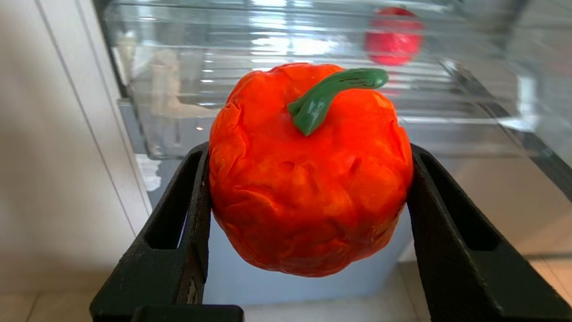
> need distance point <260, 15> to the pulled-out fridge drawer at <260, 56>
6.5 cm
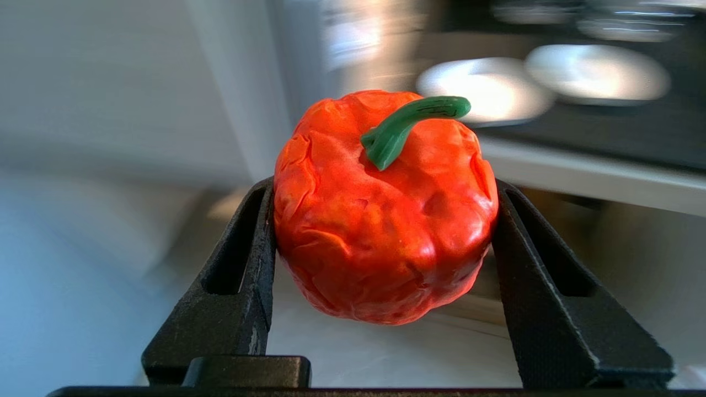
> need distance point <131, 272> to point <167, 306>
9.8 cm
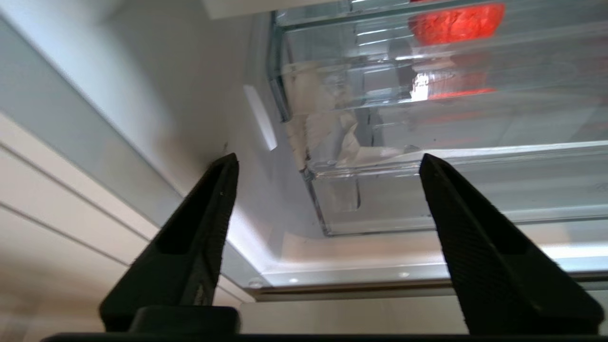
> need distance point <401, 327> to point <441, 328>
2.9 cm
